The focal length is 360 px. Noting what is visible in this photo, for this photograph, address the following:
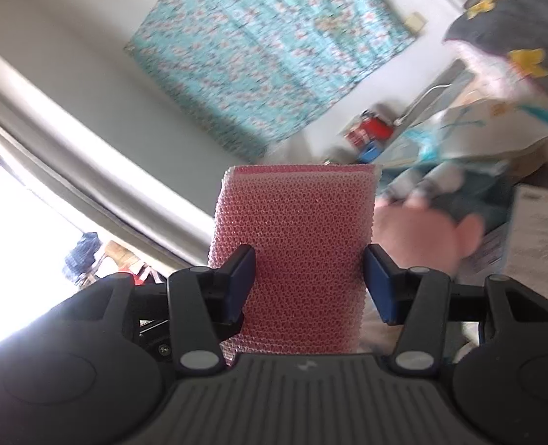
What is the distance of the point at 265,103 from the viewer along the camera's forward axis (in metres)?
1.875

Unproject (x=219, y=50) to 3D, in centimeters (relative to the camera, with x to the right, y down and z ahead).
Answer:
(-30.4, -89.8, 175.9)

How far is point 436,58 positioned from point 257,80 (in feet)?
3.071

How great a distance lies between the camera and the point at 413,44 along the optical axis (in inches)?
59.74

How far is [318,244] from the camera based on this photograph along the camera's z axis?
0.451 ft

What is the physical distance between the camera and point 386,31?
1512 millimetres

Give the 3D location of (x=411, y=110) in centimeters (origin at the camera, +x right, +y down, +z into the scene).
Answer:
(70.9, -57.1, 172.3)

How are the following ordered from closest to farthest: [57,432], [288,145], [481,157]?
[57,432], [481,157], [288,145]

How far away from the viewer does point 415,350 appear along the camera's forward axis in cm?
6.2

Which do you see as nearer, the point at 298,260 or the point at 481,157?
the point at 298,260

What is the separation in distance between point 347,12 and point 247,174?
1.702 metres

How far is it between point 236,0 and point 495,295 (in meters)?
1.903

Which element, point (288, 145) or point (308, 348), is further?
point (288, 145)

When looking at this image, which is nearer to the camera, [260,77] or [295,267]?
[295,267]

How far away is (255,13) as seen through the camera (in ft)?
5.281

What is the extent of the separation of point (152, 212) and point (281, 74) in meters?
1.113

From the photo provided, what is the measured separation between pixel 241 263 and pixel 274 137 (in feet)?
6.316

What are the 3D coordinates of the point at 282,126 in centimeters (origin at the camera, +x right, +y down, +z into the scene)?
(4.1, -51.8, 193.6)

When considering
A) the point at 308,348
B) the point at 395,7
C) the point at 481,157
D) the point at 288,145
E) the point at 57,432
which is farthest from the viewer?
the point at 288,145

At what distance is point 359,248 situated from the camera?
135mm

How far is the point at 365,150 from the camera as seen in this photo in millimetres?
1863

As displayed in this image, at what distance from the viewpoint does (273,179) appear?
5.87 inches

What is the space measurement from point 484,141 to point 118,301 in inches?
11.52
